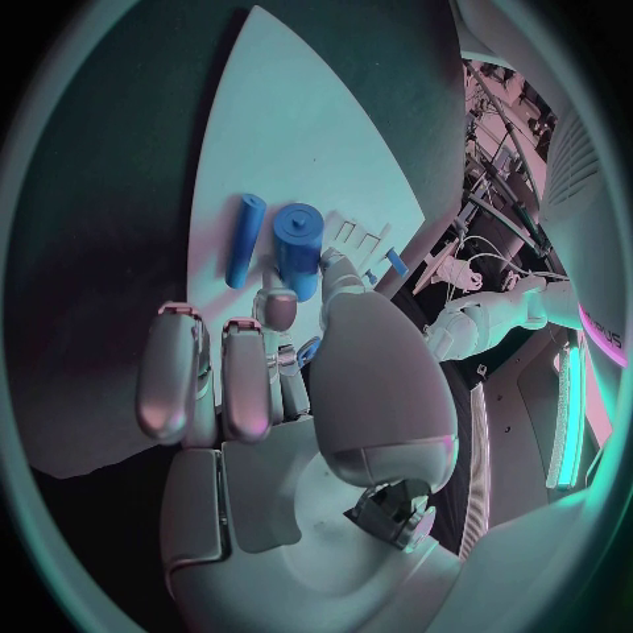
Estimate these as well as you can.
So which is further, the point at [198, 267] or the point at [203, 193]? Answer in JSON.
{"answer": "point at [198, 267]"}
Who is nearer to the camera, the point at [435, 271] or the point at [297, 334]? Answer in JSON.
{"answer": "point at [297, 334]"}
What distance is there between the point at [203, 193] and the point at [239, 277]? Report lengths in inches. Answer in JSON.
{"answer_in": 1.9}
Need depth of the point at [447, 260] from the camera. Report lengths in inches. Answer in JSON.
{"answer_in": 50.7}
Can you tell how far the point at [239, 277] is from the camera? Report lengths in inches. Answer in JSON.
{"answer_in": 4.2}
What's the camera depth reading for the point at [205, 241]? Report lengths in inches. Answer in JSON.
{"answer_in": 3.6}
